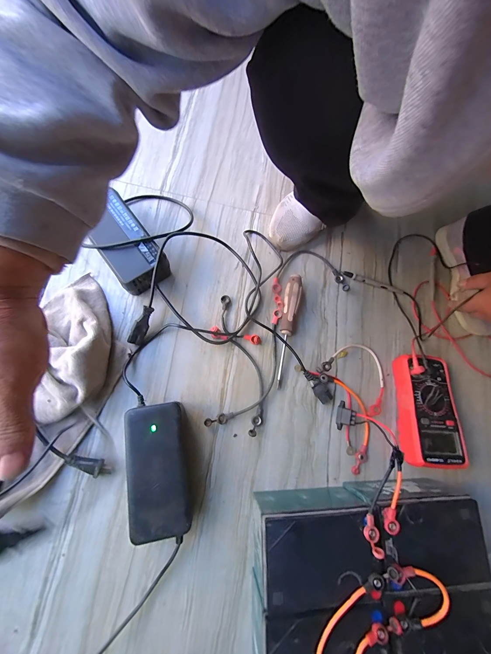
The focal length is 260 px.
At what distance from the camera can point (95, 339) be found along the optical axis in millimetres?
382

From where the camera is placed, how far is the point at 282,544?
1.033 feet

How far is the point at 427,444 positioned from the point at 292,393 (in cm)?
22.1

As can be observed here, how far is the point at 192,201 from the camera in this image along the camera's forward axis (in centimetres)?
52.7

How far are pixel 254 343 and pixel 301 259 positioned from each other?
202 millimetres

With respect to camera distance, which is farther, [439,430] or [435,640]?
[439,430]

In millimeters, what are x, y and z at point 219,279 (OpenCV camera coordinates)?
(-49, -88, 492)

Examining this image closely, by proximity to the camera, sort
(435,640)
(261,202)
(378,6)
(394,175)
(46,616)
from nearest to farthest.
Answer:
(378,6) < (394,175) < (435,640) < (46,616) < (261,202)

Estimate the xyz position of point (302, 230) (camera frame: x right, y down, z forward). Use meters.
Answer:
(0.108, -0.184, 0.502)

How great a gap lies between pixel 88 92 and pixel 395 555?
1.797ft

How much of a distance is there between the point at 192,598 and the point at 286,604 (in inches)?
5.93

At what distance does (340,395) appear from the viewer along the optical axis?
46.3 centimetres

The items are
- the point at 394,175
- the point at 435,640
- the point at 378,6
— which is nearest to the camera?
the point at 378,6

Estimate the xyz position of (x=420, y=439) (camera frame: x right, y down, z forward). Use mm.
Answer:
(273, 175, 411)

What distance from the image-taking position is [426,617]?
1.011 ft

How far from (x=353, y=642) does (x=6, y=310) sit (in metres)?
0.479

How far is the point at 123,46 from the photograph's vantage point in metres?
0.164

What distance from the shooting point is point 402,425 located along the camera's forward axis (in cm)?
44.2

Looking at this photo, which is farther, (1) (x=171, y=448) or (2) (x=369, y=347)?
(2) (x=369, y=347)

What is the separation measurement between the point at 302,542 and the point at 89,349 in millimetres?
374

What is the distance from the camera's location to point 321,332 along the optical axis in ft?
1.613

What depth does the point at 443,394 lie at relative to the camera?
44.2 centimetres

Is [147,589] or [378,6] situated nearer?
[378,6]
